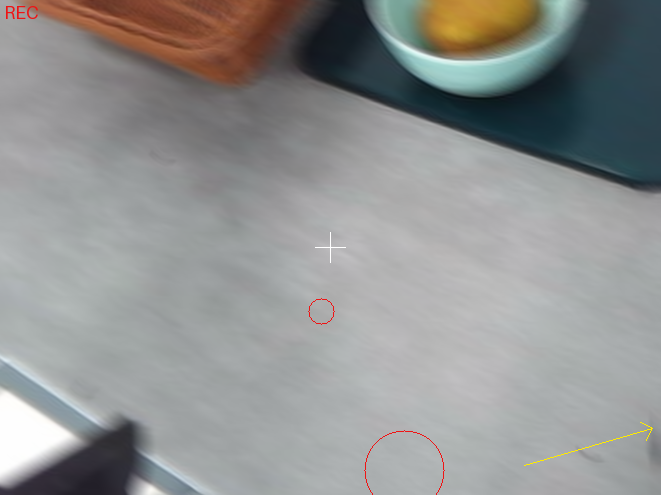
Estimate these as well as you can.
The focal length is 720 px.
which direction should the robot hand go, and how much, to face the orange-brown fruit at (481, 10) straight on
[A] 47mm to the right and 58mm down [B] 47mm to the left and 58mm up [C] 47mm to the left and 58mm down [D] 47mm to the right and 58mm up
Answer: D
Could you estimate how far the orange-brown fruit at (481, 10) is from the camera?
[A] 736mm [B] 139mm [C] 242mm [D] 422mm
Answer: D
